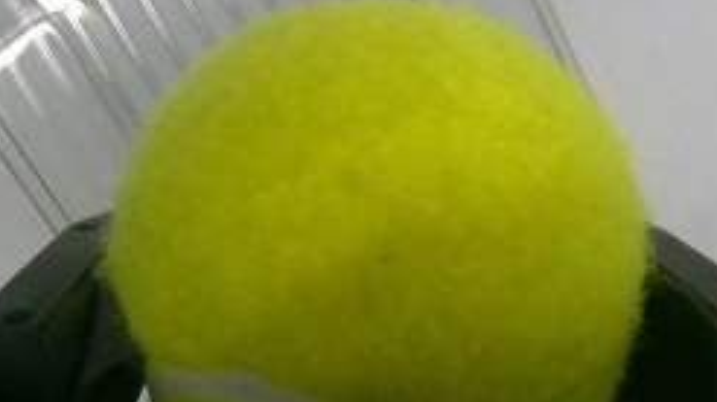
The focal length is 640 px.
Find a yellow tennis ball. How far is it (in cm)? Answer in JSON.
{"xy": [374, 251], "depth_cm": 6.0}
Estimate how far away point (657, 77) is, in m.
0.19
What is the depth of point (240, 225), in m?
0.06
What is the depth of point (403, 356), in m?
0.06
